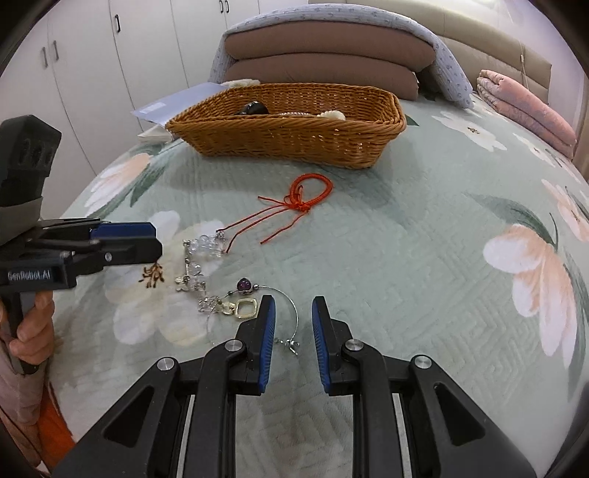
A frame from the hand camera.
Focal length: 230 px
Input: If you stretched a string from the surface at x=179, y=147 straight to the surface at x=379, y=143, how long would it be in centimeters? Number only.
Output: 30.6
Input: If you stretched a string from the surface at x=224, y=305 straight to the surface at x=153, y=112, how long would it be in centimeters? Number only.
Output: 46.1
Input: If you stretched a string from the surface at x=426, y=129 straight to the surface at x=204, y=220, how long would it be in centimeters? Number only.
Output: 38.2
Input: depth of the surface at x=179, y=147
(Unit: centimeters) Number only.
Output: 31.6
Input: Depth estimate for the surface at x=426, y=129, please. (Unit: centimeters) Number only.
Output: 31.0
